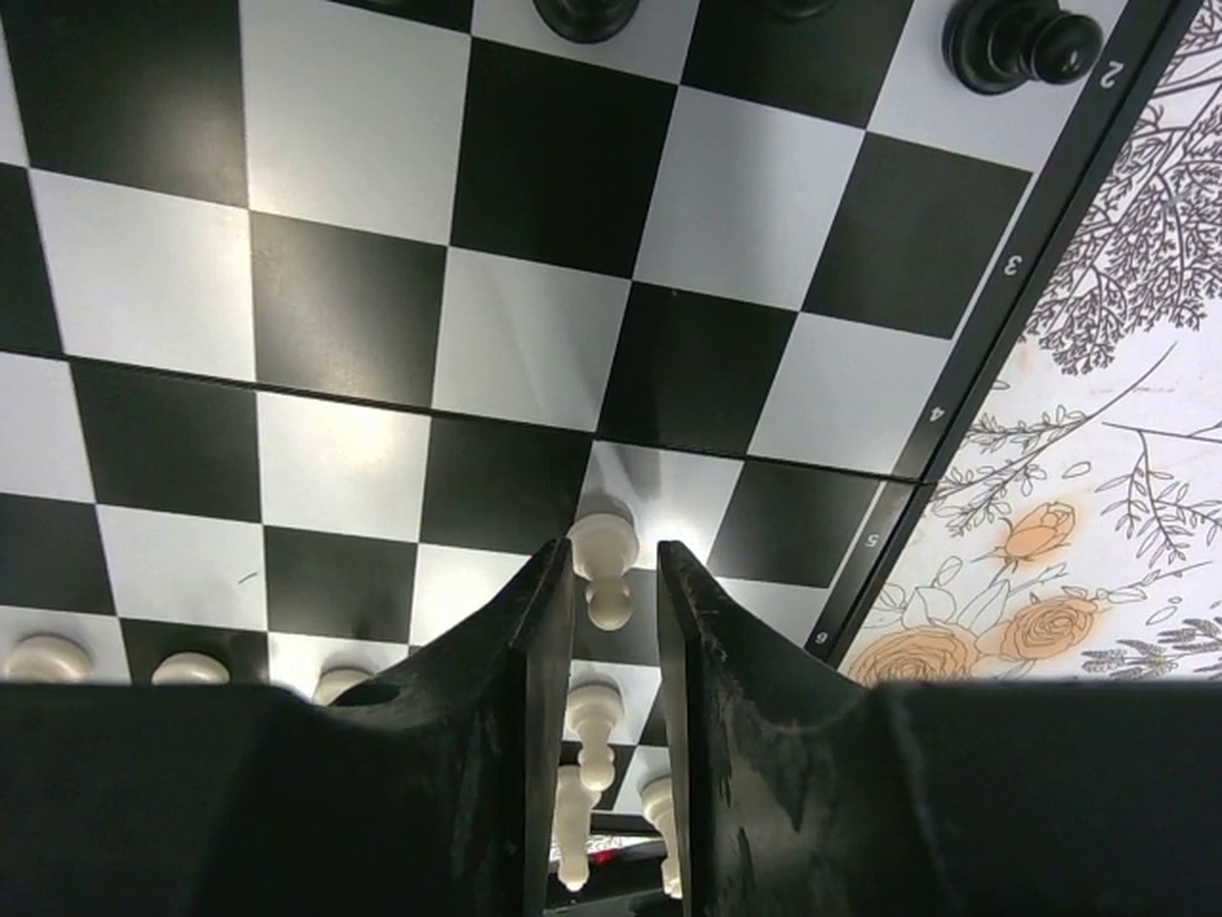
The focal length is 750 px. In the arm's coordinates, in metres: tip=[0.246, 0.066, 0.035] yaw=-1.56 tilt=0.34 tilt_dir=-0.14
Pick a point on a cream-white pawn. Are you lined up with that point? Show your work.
Cream-white pawn: pixel (604, 539)
Spot straight below the gripper: (609, 558)
Error right in the image ≈ -0.001 m
Error up in the image ≈ 0.001 m
Image right, in the arm's axes = (cos(yaw), sin(yaw)) = (cos(-1.56), sin(-1.56)) = (0.011, -1.000)
Image up, in the arm's axes = (-sin(yaw), cos(yaw)) = (1.000, 0.011)
Move = error right × image right + error up × image up = -0.001 × (0.011, -1.000) + 0.001 × (1.000, 0.011) = (0.001, 0.001) m
Goal = tip + move = (0.246, 0.066) + (0.001, 0.001) = (0.247, 0.067) m
Distance to move = √(0.001² + 0.001²) = 0.001 m
Lined up (within 0.02 m)? 0.001 < 0.02, so yes
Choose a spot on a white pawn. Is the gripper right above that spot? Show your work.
White pawn: pixel (596, 705)
Spot straight below the gripper: (609, 558)
Error right in the image ≈ -0.004 m
Error up in the image ≈ -0.055 m
Image right, in the arm's axes = (cos(yaw), sin(yaw)) = (cos(-1.56), sin(-1.56)) = (0.011, -1.000)
Image up, in the arm's axes = (-sin(yaw), cos(yaw)) = (1.000, 0.011)
Move = error right × image right + error up × image up = -0.004 × (0.011, -1.000) + (-0.055) × (1.000, 0.011) = (-0.055, 0.003) m
Goal = tip + move = (0.246, 0.066) + (-0.055, 0.003) = (0.191, 0.069) m
Distance to move = √((-0.055)² + 0.003²) = 0.055 m
Lined up (within 0.02 m)? 0.055 ≥ 0.02, so no
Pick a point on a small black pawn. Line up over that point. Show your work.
Small black pawn: pixel (999, 42)
Spot straight below the gripper: (609, 558)
Error right in the image ≈ 0.058 m
Error up in the image ≈ 0.090 m
Image right, in the arm's axes = (cos(yaw), sin(yaw)) = (cos(-1.56), sin(-1.56)) = (0.011, -1.000)
Image up, in the arm's axes = (-sin(yaw), cos(yaw)) = (1.000, 0.011)
Move = error right × image right + error up × image up = 0.058 × (0.011, -1.000) + 0.090 × (1.000, 0.011) = (0.091, -0.057) m
Goal = tip + move = (0.246, 0.066) + (0.091, -0.057) = (0.337, 0.009) m
Distance to move = √(0.091² + (-0.057)²) = 0.107 m
Already lined up (within 0.02 m)? 0.107 ≥ 0.02, so no
